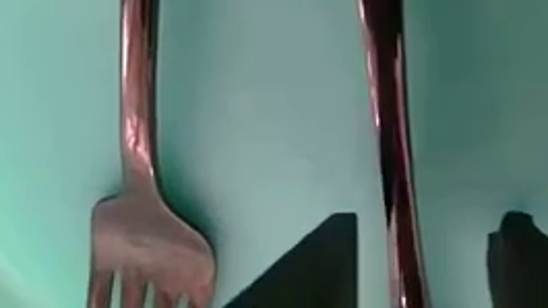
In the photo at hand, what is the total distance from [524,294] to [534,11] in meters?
0.037

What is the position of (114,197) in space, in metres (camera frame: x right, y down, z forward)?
(-0.028, 0.008, 0.125)

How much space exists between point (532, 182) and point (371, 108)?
0.028 metres

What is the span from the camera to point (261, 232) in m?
0.125

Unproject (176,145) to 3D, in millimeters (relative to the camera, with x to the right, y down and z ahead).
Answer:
(-16, -2, 118)

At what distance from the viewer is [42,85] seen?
120 mm

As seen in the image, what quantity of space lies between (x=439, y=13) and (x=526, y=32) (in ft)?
0.039

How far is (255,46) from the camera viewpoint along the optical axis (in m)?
0.102

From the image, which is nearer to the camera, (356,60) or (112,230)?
(356,60)

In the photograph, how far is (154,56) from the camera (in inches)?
4.18

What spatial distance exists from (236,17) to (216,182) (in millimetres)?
33

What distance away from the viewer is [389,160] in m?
0.101

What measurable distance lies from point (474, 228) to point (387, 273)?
0.058 ft

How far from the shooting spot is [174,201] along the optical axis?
12.3 cm

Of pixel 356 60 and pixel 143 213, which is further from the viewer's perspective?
pixel 143 213

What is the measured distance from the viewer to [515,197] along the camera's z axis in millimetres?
103

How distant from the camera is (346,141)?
0.353 ft

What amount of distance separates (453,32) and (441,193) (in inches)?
1.14

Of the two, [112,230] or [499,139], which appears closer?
[499,139]

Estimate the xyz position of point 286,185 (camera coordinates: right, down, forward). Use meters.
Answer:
(0.003, 0.005, 0.117)

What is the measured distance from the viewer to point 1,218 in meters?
0.146
